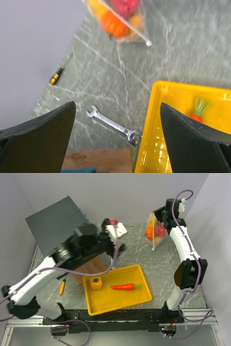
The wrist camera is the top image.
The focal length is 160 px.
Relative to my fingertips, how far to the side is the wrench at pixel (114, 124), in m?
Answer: Should be 0.03 m to the left.
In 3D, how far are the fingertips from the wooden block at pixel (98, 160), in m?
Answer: Roughly 0.41 m.
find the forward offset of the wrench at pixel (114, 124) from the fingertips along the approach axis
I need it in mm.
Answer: Something like 149 mm.
